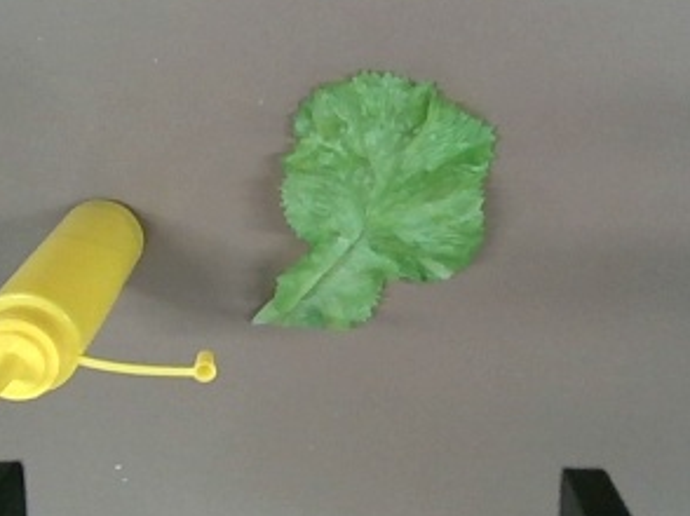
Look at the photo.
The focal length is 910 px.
Which direction, right or left from the camera's perspective, does the yellow squeeze bottle @ (36, 329) travel if someone pushes it directly toward the green lettuce leaf @ (386, 165)?

right

Measuring how far the green lettuce leaf @ (386, 165) is from the yellow squeeze bottle @ (36, 329), with the tape's end hooked on the yellow squeeze bottle @ (36, 329), which way does the tape run across the photo: left or right?

right

